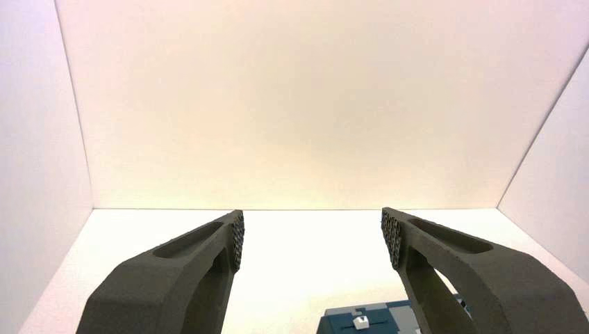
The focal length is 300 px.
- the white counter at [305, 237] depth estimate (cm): 68.9
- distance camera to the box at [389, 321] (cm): 44.2
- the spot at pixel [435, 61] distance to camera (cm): 65.6
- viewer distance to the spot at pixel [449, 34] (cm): 63.2
